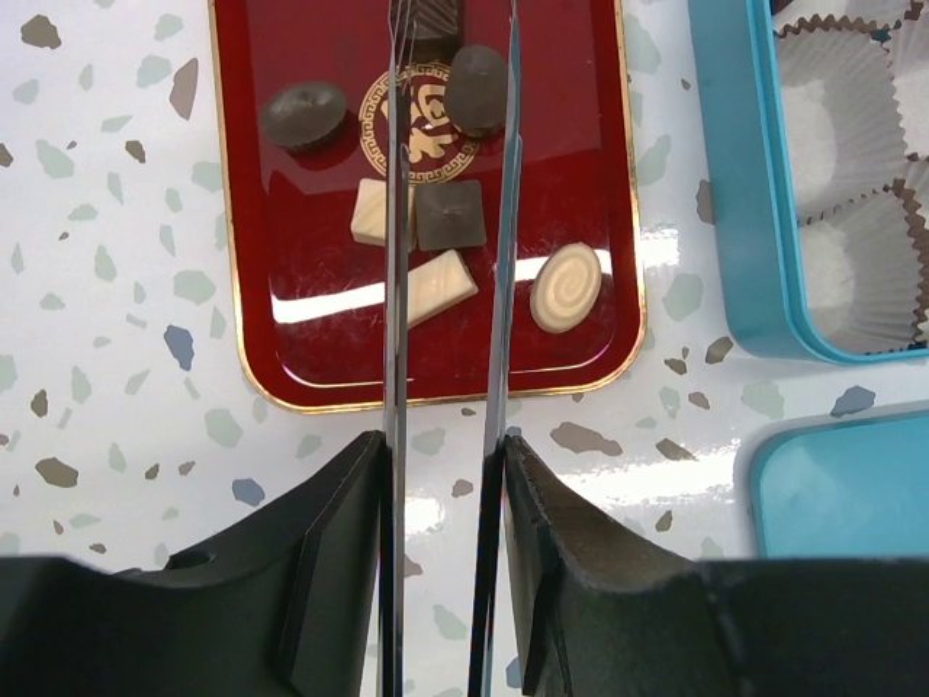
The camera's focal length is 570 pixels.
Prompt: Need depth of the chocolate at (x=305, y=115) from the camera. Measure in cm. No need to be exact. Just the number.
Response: 23

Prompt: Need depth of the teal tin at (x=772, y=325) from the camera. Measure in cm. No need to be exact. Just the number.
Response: 20

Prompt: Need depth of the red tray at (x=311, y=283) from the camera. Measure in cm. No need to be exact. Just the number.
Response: 25

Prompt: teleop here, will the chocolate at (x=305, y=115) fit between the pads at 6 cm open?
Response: Yep.

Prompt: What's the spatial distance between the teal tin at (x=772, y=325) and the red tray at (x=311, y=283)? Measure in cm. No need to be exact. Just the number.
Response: 19

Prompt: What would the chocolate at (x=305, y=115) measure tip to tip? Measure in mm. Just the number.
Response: 36

